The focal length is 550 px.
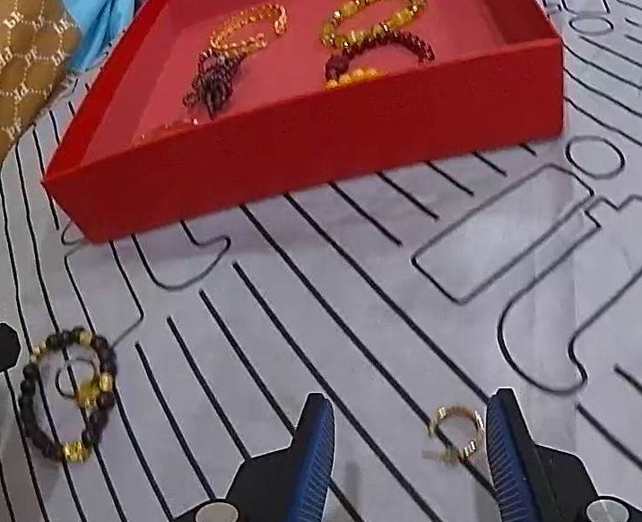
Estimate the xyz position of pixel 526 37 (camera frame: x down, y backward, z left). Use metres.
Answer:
(-0.109, -0.239, -0.096)

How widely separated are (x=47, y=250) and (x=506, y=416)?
0.891ft

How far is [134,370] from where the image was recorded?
220 mm

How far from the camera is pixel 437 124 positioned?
0.220 meters

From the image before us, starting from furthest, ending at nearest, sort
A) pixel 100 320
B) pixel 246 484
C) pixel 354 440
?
pixel 100 320, pixel 354 440, pixel 246 484

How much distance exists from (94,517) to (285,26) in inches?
12.51

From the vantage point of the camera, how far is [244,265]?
0.770 feet

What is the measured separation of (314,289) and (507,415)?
117mm

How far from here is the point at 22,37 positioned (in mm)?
401

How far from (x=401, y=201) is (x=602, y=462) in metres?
0.132

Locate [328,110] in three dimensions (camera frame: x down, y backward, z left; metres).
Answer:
(-0.059, -0.215, -0.002)

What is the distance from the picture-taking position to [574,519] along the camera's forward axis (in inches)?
2.84

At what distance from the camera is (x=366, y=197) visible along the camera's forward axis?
236 mm

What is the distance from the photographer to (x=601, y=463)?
14.1 centimetres

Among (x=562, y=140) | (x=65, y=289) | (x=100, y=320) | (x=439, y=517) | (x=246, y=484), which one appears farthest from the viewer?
(x=65, y=289)

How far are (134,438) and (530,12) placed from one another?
247 millimetres

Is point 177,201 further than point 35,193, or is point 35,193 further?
point 35,193

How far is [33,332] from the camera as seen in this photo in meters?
0.256

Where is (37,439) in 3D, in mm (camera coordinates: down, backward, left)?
(76, -213, 128)

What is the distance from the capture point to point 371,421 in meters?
0.176

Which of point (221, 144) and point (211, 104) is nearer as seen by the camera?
point (221, 144)

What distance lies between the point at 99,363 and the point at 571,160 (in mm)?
221
